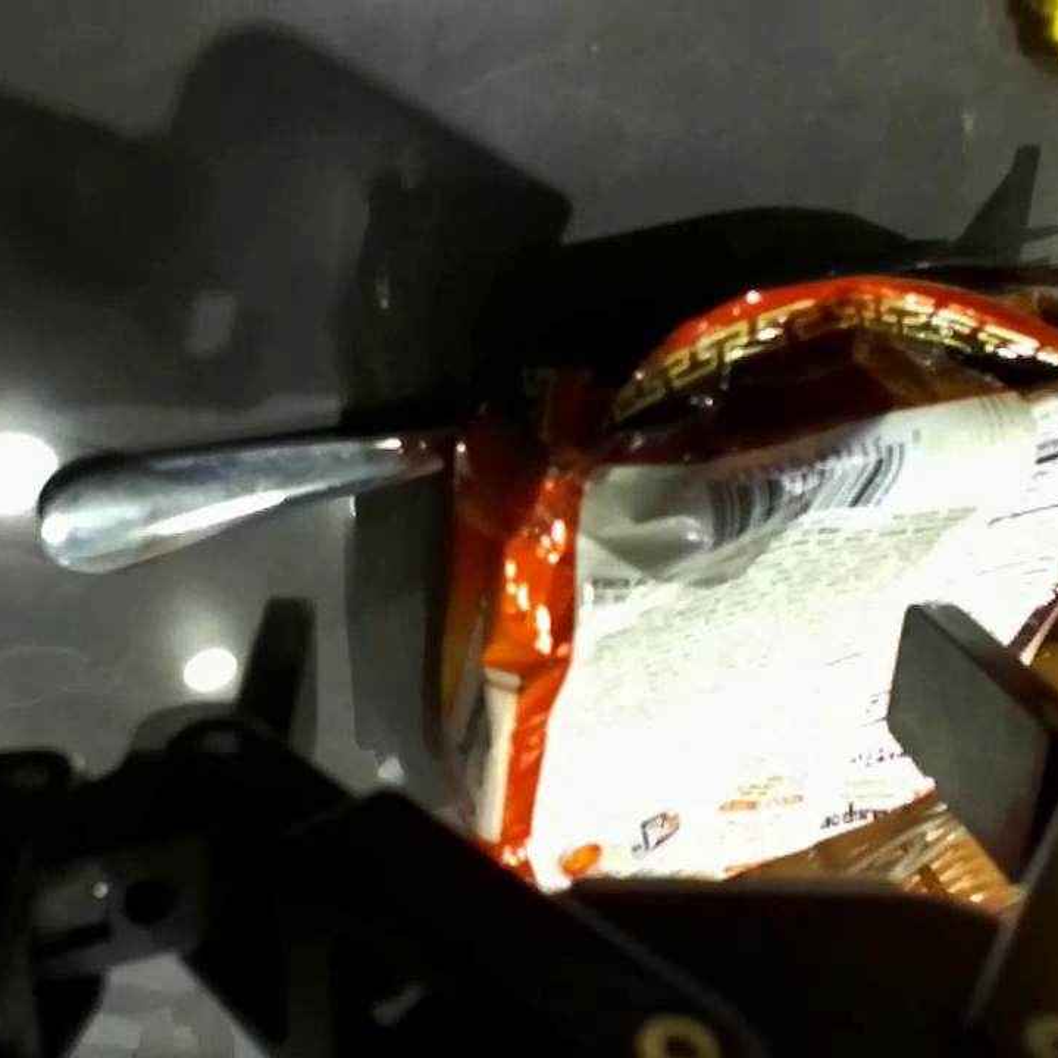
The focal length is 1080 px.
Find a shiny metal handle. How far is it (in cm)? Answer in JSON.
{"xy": [232, 494], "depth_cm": 18.0}
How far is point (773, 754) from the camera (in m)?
0.225
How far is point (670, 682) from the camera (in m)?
0.194
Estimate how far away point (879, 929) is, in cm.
9.1
